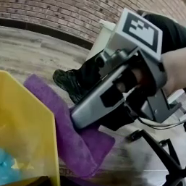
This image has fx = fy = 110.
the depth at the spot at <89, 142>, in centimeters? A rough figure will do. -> Estimated at 14 centimeters.
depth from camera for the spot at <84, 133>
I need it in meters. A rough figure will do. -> 0.14 meters from the camera.
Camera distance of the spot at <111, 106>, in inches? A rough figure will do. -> It's about 5 inches away.
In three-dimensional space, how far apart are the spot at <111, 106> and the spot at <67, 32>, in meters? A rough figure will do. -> Roughly 1.42 meters in a straight line.
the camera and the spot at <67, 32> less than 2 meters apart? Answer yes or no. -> Yes
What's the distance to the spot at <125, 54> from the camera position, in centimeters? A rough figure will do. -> 16 centimeters or so.
